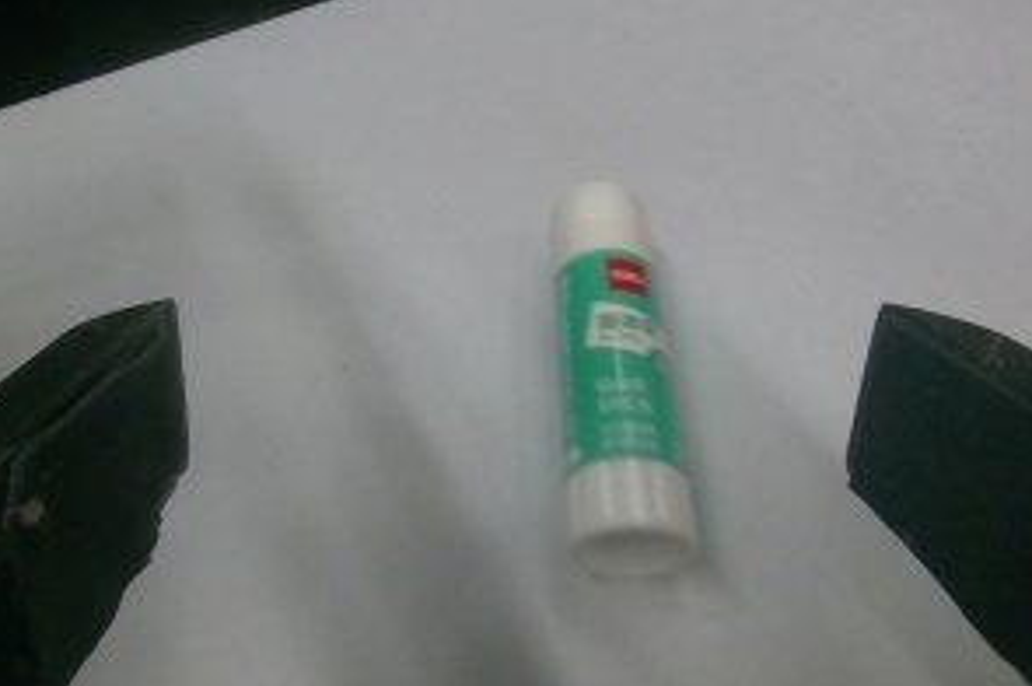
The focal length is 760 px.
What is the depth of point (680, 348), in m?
0.19
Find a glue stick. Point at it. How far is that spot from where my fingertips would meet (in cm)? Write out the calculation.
Where the fingertips would meet: pixel (499, 341), depth ≈ 11.2 cm
Glue stick: pixel (634, 537), depth ≈ 14.5 cm
Forward = object depth - fingertip depth = 14.5 - 11.2 = 3.3 cm
Right of the fingertips ≈ 2.8 cm
Down from the fingertips ≈ 3.9 cm
Total distance = √(forward² + right² + down²) = √(3.3² + 2.8² + 3.9²) = 5.8 cm
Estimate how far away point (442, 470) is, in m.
0.18
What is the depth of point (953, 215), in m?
0.21
